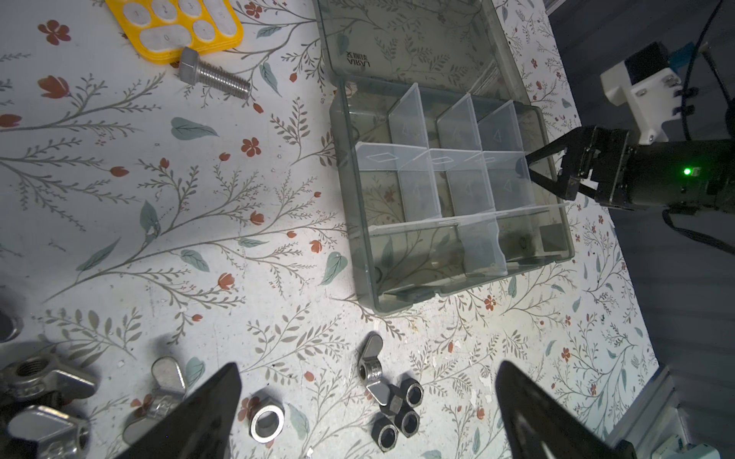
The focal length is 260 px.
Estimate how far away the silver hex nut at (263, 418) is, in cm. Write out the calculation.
True size: about 2.4 cm
Opposite edges: (250, 418), (284, 420)
Apparent size = sqrt((284 - 250)^2 + (420 - 418)^2) = 34 px
Distance from the camera = focal length * true size / apparent size = 260 * 2.4 / 34 = 18.4 cm
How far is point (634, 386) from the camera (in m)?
0.44
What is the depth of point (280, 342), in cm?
21.6
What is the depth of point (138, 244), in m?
0.18
